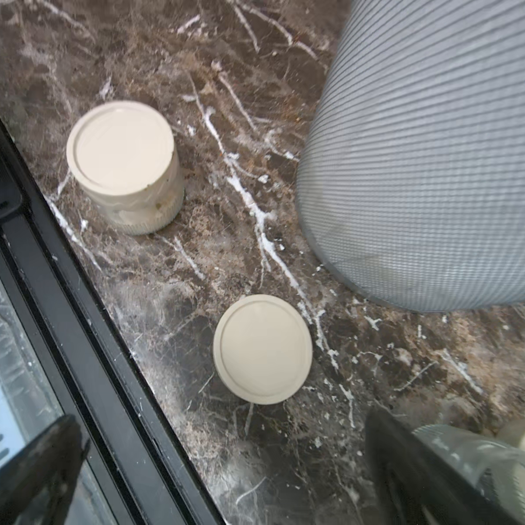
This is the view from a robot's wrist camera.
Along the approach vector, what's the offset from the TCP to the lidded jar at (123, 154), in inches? 6 in.
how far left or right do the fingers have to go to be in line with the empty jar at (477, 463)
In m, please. Right: 0.16 m.
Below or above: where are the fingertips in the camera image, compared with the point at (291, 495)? Above.
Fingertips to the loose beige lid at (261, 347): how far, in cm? 14 cm.
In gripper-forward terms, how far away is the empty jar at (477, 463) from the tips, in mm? 48 mm.
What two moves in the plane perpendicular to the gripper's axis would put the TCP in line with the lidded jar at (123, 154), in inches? Left: 3 in; up: 2 in.
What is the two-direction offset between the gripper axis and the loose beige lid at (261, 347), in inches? Right: 1 in; down: 3 in.
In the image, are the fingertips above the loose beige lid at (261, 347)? No.
